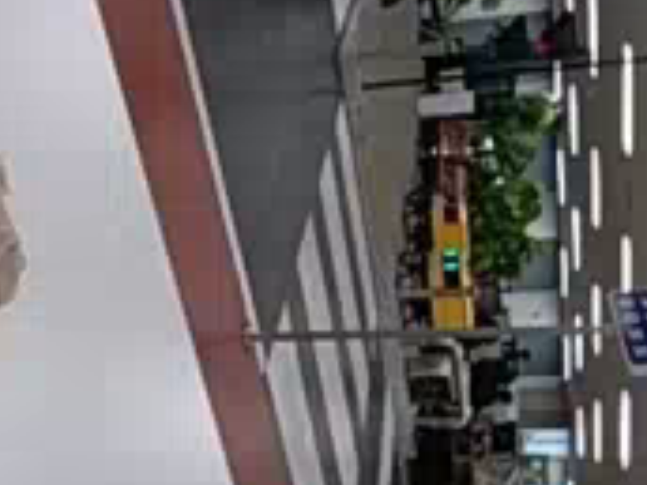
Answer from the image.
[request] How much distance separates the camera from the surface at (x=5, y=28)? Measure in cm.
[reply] 44.6
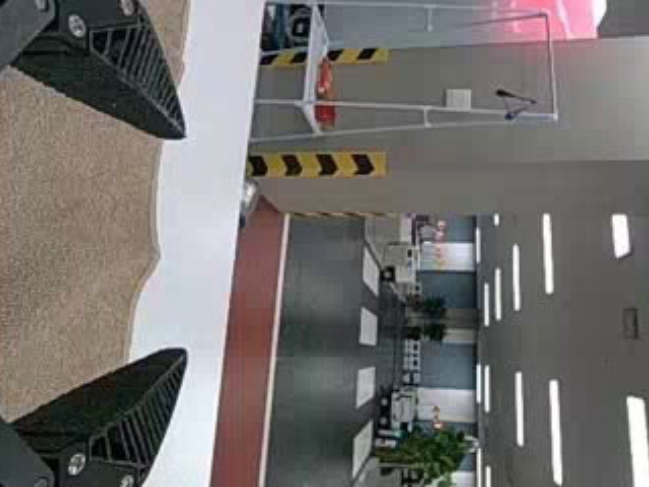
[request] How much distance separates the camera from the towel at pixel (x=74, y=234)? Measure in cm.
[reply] 31.2
